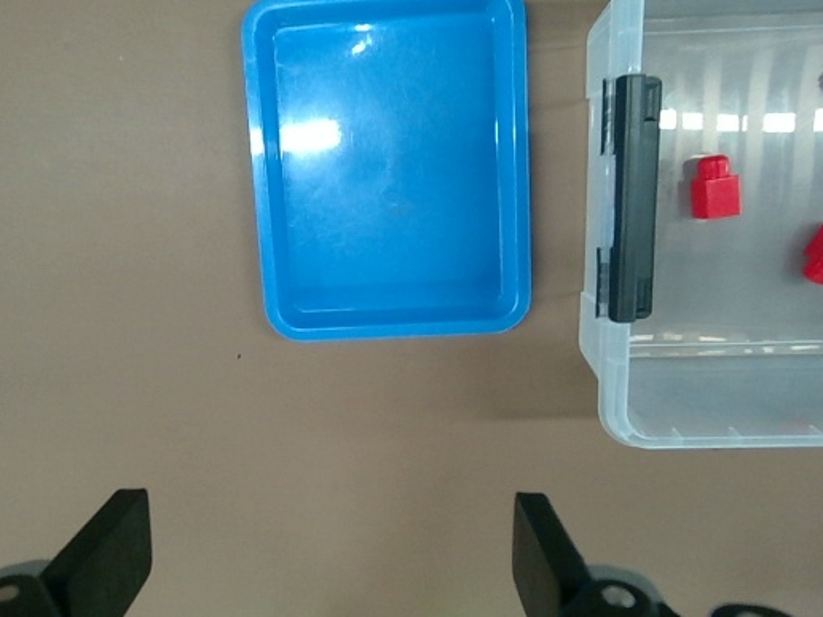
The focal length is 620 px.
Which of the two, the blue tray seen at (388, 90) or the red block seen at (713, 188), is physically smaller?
The red block
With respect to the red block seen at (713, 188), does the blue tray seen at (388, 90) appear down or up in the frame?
Up
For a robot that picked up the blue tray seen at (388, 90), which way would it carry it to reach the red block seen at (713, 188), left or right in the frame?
Right
